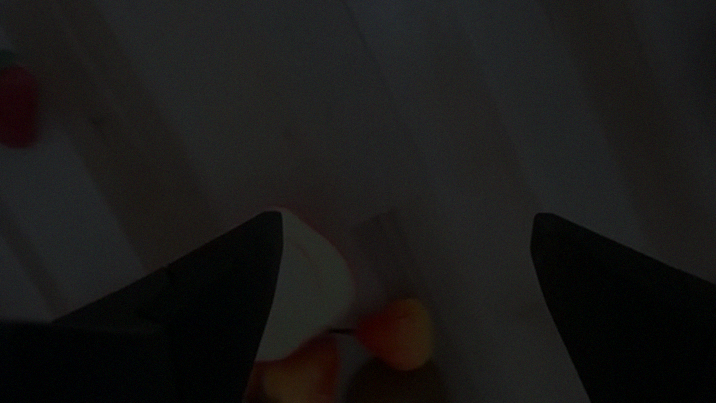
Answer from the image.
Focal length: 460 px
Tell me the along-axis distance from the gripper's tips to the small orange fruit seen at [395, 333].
2.5 inches
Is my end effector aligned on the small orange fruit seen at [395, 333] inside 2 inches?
no
